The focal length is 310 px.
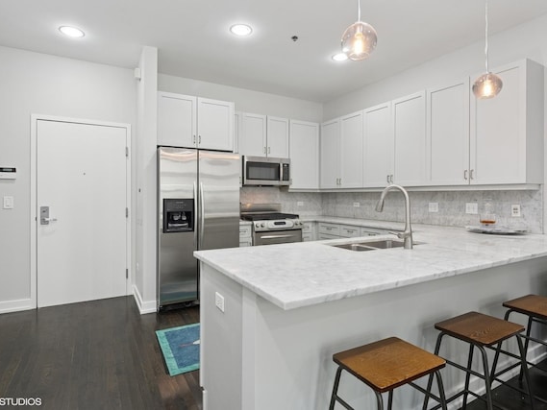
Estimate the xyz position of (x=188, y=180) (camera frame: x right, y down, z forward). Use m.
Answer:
(-0.92, -0.27, 3.40)

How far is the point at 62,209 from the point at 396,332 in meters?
3.65

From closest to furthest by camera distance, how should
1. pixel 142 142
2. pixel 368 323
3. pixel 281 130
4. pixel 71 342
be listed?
pixel 368 323 → pixel 71 342 → pixel 142 142 → pixel 281 130

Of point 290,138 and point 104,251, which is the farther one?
point 290,138

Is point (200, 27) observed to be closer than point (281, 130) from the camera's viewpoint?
Yes

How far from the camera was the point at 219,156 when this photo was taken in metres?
3.59

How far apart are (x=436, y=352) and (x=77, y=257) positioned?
3.71m

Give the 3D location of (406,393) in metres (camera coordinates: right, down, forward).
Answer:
(0.71, 1.00, 1.68)

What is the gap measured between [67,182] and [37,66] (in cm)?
129

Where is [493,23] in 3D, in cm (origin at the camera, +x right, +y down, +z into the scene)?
(201, -166, 288)

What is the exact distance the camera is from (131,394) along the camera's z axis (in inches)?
76.0

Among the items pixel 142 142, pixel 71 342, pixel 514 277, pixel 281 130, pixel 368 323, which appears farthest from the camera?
pixel 281 130

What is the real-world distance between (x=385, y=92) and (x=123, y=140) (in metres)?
3.45

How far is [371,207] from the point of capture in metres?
4.61

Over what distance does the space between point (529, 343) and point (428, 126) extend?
7.06 feet

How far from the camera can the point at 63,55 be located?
11.4 feet

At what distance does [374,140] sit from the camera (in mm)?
4077

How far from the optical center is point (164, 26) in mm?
2891

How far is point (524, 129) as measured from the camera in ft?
8.59

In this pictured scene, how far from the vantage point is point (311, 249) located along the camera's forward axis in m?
1.97

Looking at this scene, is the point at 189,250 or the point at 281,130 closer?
the point at 189,250

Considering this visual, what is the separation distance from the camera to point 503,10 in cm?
266

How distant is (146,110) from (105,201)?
125 cm
